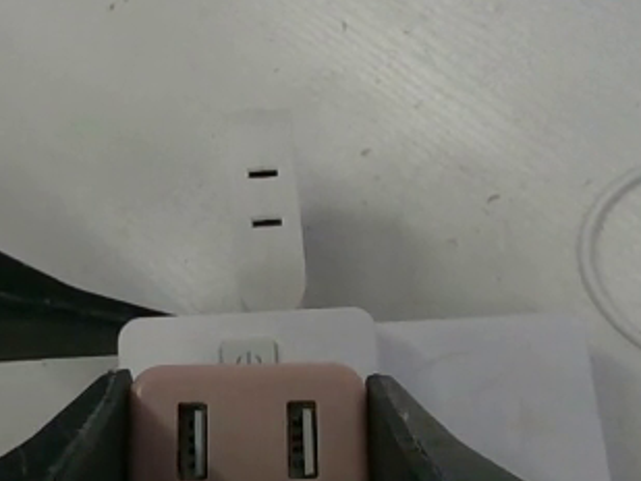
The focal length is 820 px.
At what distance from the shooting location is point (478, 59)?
26.1 cm

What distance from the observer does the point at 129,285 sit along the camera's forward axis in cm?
29.6

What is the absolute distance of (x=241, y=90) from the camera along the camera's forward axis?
28.9 centimetres

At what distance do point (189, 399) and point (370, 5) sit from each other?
18.1cm

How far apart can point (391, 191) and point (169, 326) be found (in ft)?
0.35

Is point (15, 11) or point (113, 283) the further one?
point (15, 11)

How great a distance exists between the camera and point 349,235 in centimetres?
27.0

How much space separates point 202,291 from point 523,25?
135mm

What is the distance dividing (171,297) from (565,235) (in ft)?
0.44

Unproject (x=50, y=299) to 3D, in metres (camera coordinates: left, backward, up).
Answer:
(0.063, -0.185, -0.014)

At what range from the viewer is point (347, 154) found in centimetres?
27.3

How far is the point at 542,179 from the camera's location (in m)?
0.25

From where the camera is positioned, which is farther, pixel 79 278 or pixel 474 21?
pixel 79 278

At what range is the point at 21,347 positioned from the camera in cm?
20.2

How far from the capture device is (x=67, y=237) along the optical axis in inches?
12.13

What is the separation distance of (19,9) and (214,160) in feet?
0.37

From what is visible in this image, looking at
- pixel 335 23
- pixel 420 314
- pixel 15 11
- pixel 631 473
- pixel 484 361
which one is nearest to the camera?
pixel 484 361

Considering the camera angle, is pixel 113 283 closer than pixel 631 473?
No

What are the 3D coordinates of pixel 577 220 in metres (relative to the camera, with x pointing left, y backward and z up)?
(-0.075, -0.246, 0.005)

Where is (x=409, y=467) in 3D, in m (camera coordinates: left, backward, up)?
(-0.011, -0.101, -0.028)

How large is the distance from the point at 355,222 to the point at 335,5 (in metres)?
0.07

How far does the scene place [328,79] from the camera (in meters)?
0.28

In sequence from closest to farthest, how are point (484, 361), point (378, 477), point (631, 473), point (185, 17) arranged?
point (378, 477)
point (484, 361)
point (631, 473)
point (185, 17)
